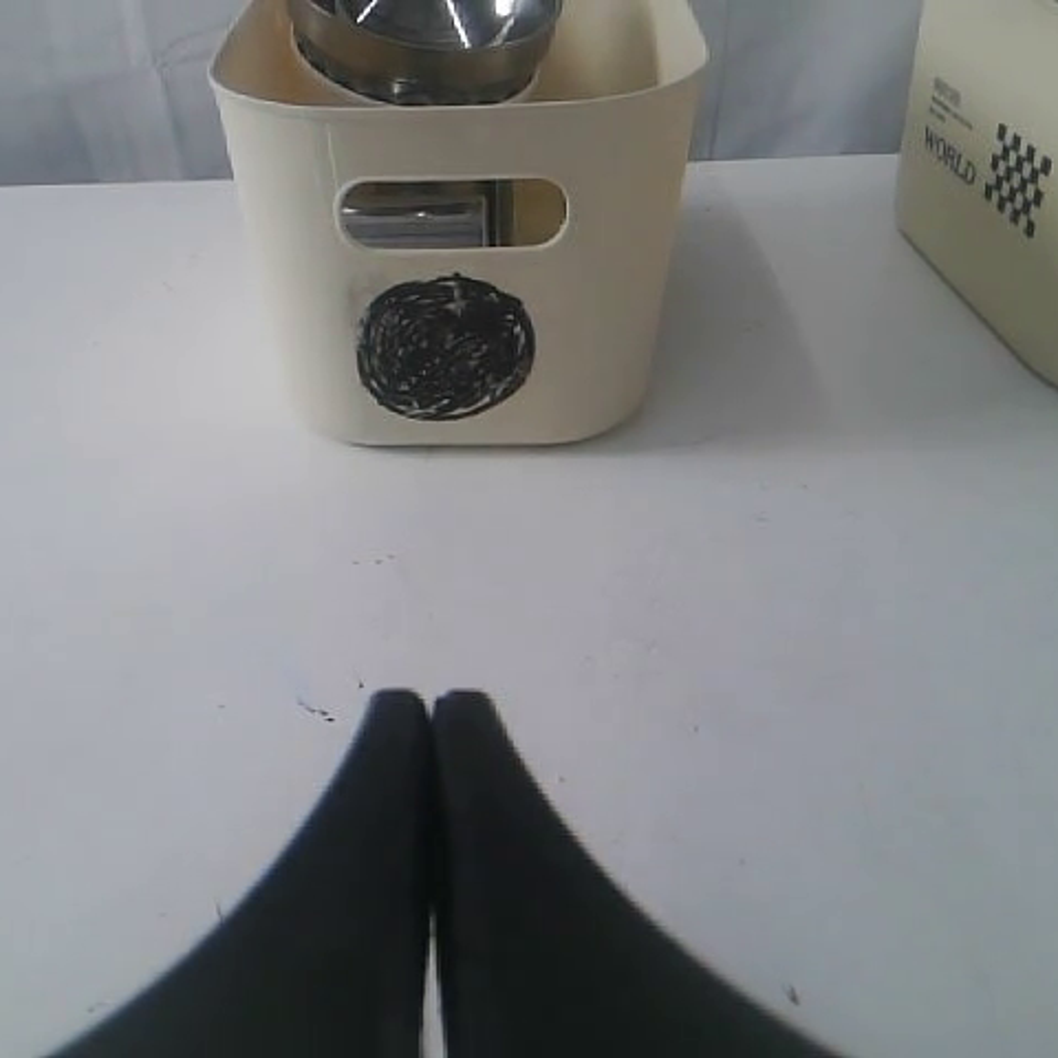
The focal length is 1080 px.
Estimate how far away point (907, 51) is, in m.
0.701
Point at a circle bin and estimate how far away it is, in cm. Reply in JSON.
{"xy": [514, 342], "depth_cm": 40.5}
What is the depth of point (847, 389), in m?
0.470
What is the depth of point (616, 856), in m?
0.284
